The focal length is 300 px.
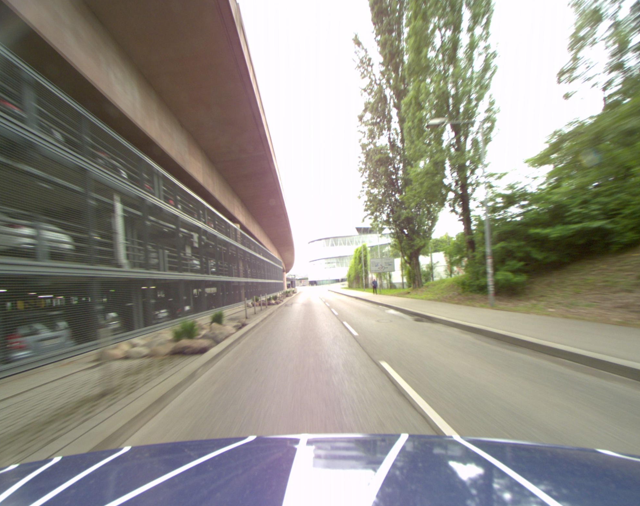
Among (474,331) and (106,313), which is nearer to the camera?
(106,313)

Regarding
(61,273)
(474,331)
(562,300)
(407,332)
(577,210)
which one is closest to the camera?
(61,273)

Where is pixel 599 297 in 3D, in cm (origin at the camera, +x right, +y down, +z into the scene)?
(993, 164, 1099)

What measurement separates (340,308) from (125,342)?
13507 millimetres

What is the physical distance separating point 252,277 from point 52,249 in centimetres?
2028

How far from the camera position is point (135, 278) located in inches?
338

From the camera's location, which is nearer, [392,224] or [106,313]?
[106,313]

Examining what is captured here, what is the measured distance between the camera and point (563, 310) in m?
11.2

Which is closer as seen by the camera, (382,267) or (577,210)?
(577,210)

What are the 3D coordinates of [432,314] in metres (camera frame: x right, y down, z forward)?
(4.79, 2.68, 12.77)

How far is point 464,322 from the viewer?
10.1 meters

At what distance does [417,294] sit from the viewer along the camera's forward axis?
25.5 m

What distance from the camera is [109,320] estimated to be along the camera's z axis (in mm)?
7209

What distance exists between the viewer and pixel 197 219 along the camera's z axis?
14426 millimetres

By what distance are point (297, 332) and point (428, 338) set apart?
14.0ft

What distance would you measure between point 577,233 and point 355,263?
46456mm

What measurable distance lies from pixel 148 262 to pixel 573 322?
1360cm

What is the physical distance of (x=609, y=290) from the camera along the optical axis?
11.1 meters

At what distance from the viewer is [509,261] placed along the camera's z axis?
56.3 ft

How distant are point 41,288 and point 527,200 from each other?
746 inches

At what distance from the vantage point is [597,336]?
7.11 m

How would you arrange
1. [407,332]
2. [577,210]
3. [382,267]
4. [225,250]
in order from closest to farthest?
[407,332] → [577,210] → [225,250] → [382,267]

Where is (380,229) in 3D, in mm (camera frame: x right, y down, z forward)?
(6043, -2275, 30856)
